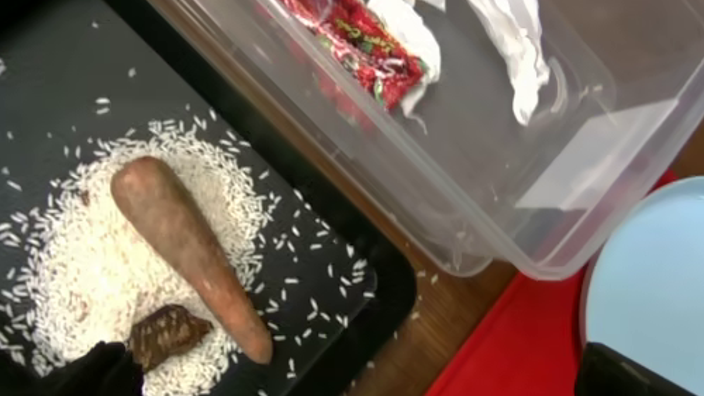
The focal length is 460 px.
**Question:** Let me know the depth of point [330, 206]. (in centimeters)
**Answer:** approx. 27.2cm

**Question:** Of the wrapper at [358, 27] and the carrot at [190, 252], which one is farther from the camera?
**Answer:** the wrapper

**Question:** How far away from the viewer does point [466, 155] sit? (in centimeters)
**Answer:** approx. 29.8cm

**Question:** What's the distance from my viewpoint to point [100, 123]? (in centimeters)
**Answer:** approx. 25.5cm

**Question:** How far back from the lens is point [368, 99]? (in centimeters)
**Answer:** approx. 18.1cm

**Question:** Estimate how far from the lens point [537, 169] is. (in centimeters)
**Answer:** approx. 29.9cm

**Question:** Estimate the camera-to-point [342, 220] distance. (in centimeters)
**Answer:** approx. 27.3cm

